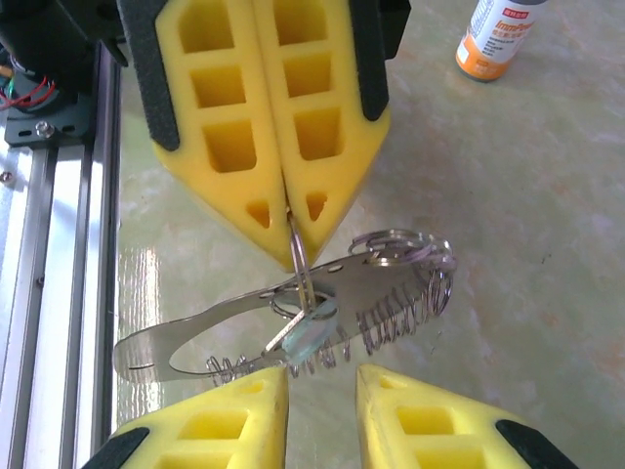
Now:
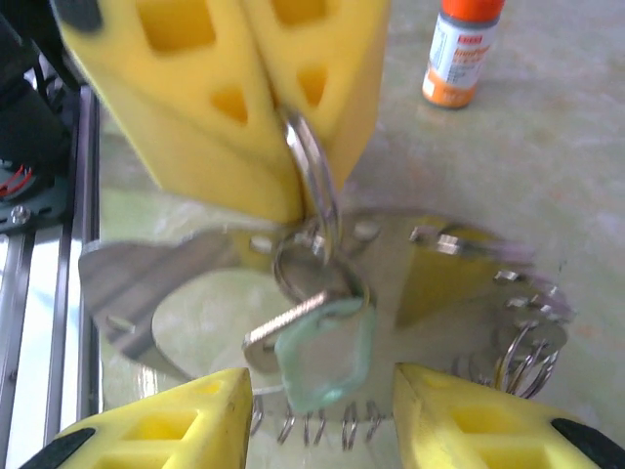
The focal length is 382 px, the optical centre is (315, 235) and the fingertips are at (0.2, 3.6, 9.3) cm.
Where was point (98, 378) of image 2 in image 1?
[113, 297]
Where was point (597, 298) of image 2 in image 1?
[567, 292]
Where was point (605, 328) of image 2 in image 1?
[567, 320]
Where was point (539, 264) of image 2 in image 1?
[524, 253]
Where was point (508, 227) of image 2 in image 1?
[506, 213]
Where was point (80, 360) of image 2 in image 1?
[99, 277]
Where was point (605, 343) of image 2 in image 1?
[563, 333]
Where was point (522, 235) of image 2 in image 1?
[517, 224]
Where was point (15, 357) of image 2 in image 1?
[41, 265]
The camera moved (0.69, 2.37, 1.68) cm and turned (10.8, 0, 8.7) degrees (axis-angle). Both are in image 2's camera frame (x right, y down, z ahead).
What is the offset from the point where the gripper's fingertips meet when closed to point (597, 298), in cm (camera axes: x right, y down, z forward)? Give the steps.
Same point in image 1: (567, 292)
Lens distortion: small
With the camera's turn undone = (567, 292) rotated by (-10.8, 0, -8.7) degrees = (588, 327)
Disparity in y = 327 - 298 = 29 px
Pixels from centre = 327 - 235 = 92 px
Depth = (focal length * move down - pixels from centre * move ahead) / disparity = (382 * 2.37 - 92 * 1.68) / 29 = (905.34 - 154.56) / 29 = 750.78 / 29 = 25.9 cm
Right of the camera: about 19.4 cm
Down from the camera: about 4.4 cm
From the fingertips = (right, down, depth) - fingertips = (19.4, 4.4, 25.9) - (0.2, 3.6, 9.3) = (19.2, 0.8, 16.6) cm
Would the fingertips close on that exact spot? no
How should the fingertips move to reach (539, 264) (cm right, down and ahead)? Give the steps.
Same point in image 1: (524, 253)
Lens distortion: small
With the camera's turn undone = (524, 253) rotated by (-10.8, 0, -8.7) degrees = (534, 293)
Disparity in y = 293 - 264 = 29 px
Pixels from centre = 293 - 235 = 58 px
Depth = (focal length * move down - pixels from centre * move ahead) / disparity = (382 * 2.37 - 58 * 1.68) / 29 = (905.34 - 97.44) / 29 = 807.9 / 29 = 27.9 cm
Right of the camera: about 16.6 cm
Down from the camera: about 2.2 cm
From the fingertips = (right, down, depth) - fingertips = (16.6, 2.2, 27.9) - (0.2, 3.6, 9.3) = (16.4, -1.4, 18.6) cm
Would the fingertips close on that exact spot? no
